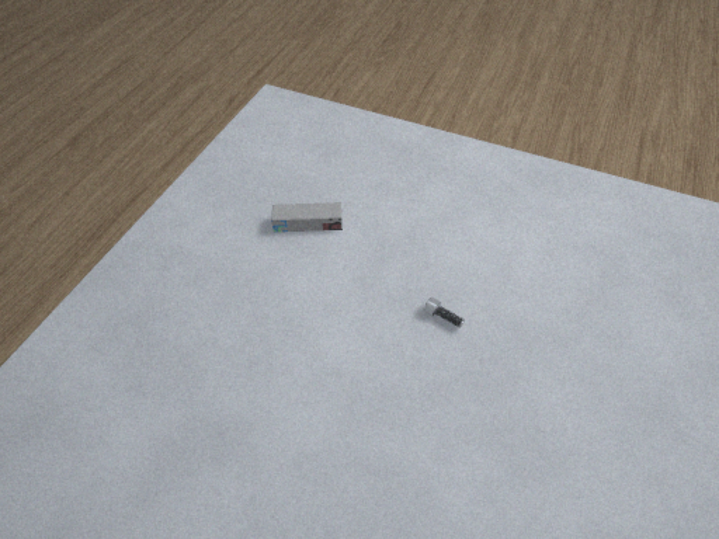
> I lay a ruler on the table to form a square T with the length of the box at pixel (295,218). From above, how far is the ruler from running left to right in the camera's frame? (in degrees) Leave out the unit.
88
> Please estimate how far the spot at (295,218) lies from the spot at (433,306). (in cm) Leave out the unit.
13.3
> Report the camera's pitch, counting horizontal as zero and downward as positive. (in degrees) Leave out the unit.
54
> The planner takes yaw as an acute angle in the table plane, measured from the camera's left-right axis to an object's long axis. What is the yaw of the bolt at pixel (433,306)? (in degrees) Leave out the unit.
36
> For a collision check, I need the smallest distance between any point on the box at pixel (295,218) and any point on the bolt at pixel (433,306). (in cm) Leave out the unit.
9.9
